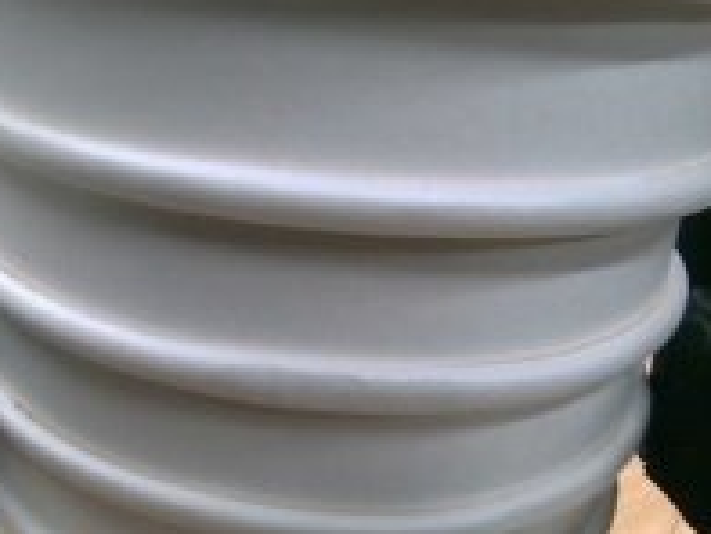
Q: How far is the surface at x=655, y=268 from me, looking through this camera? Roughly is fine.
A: 7 cm
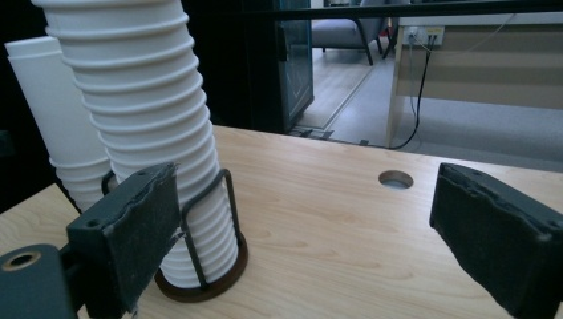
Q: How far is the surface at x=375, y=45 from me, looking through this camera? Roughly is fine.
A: 368 cm
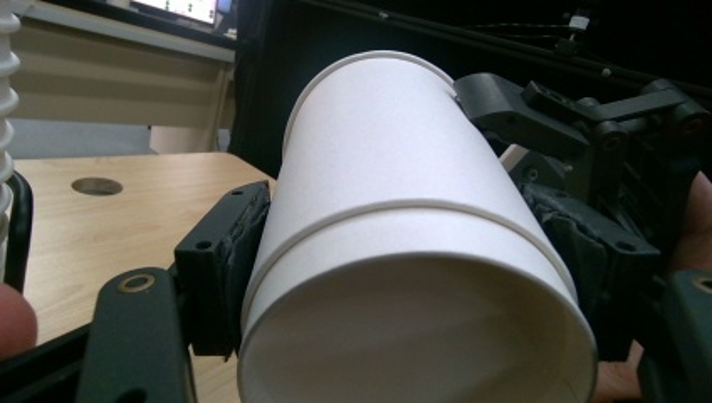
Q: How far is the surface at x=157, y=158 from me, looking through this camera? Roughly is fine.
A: 54 cm
